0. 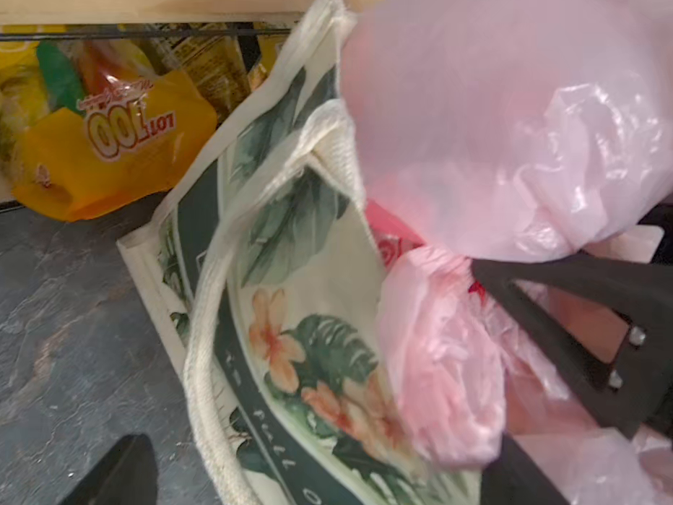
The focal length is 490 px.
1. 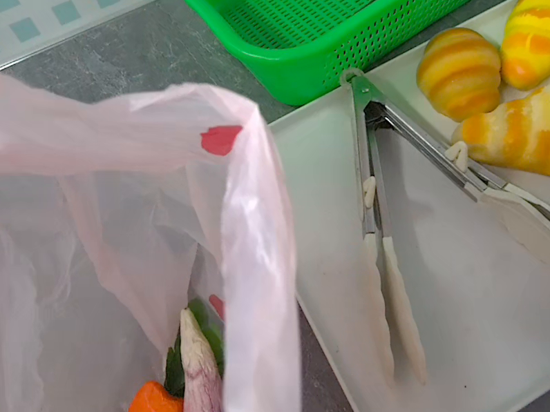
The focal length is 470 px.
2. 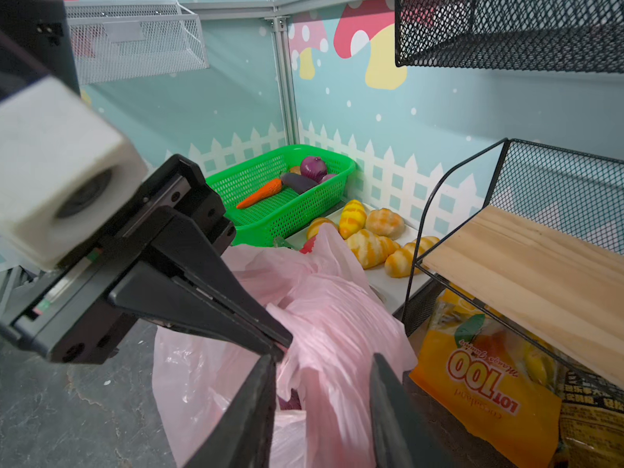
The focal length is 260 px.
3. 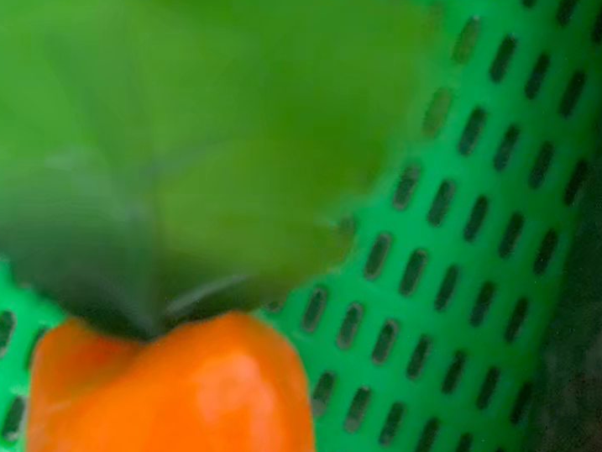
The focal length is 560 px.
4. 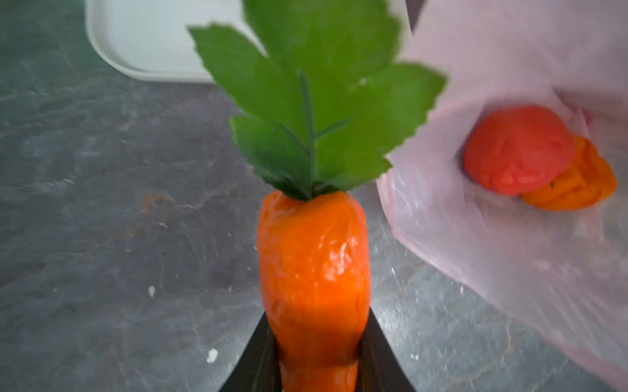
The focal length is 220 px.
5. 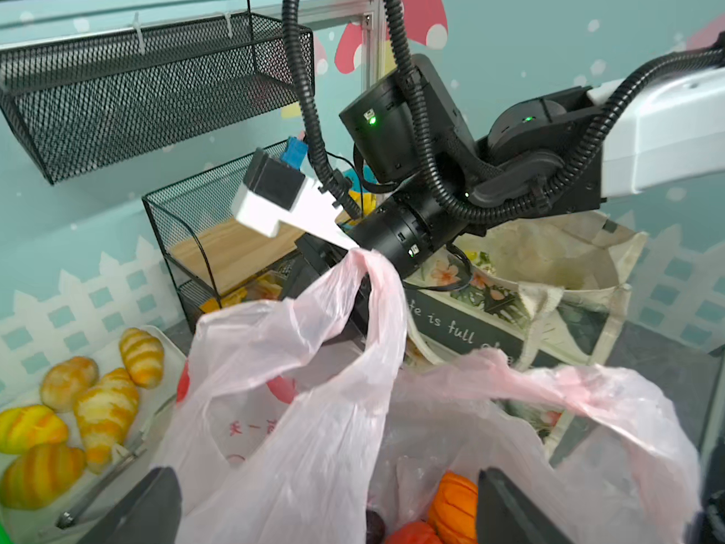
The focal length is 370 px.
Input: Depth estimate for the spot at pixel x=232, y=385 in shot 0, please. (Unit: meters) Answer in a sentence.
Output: The depth of the spot at pixel x=232, y=385 in shot 0 is 0.234 metres.
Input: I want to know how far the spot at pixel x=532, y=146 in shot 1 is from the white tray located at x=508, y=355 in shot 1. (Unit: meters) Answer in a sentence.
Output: Measured point to point, the spot at pixel x=532, y=146 in shot 1 and the white tray located at x=508, y=355 in shot 1 are 0.144 metres apart.
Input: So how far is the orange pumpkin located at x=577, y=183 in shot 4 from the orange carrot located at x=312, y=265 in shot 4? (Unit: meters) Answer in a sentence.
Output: The segment joining the orange pumpkin located at x=577, y=183 in shot 4 and the orange carrot located at x=312, y=265 in shot 4 has a length of 0.278 metres.
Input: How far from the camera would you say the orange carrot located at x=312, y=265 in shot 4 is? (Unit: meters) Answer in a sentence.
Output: The photo places the orange carrot located at x=312, y=265 in shot 4 at a depth of 0.063 metres.
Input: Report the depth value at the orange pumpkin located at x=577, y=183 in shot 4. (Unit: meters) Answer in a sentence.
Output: In camera coordinates, the orange pumpkin located at x=577, y=183 in shot 4 has a depth of 0.201 metres.
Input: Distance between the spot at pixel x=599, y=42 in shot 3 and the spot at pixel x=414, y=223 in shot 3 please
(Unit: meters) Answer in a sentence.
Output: The distance separating the spot at pixel x=599, y=42 in shot 3 and the spot at pixel x=414, y=223 in shot 3 is roughly 0.040 metres.
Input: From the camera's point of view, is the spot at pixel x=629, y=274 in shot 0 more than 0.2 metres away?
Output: no
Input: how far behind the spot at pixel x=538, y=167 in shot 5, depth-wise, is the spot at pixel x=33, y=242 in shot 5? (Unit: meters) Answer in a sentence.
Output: The depth of the spot at pixel x=33, y=242 in shot 5 minus the depth of the spot at pixel x=538, y=167 in shot 5 comes out to 0.240 metres.
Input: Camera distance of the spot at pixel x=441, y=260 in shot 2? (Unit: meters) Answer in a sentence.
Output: The spot at pixel x=441, y=260 in shot 2 sits 0.274 metres from the camera.
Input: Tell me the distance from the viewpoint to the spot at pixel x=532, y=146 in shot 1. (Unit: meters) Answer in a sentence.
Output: Looking through the camera, the spot at pixel x=532, y=146 in shot 1 is about 0.355 metres away.
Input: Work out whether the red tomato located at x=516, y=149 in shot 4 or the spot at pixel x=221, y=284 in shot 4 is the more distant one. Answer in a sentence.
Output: Of the two, the red tomato located at x=516, y=149 in shot 4 and the spot at pixel x=221, y=284 in shot 4, the farther is the red tomato located at x=516, y=149 in shot 4.
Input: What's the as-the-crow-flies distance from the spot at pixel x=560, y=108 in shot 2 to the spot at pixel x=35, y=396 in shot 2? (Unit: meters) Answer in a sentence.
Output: The estimated distance from the spot at pixel x=35, y=396 in shot 2 to the spot at pixel x=560, y=108 in shot 2 is 0.784 metres.
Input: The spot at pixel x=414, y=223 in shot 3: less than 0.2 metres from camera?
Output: yes
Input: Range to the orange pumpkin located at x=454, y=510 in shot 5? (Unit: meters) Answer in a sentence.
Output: The estimated depth of the orange pumpkin located at x=454, y=510 in shot 5 from the camera is 0.366 metres.
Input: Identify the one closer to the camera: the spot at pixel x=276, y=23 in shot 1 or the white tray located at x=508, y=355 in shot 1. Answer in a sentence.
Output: Of the two, the spot at pixel x=276, y=23 in shot 1 and the white tray located at x=508, y=355 in shot 1, the one nearest the camera is the white tray located at x=508, y=355 in shot 1.
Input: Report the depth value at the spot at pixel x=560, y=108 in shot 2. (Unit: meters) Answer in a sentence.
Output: The distance between the camera and the spot at pixel x=560, y=108 in shot 2 comes out to 0.310 metres.
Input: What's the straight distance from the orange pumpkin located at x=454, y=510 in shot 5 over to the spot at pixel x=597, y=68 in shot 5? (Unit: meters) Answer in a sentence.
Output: From the orange pumpkin located at x=454, y=510 in shot 5 to the spot at pixel x=597, y=68 in shot 5 it is 0.611 metres.
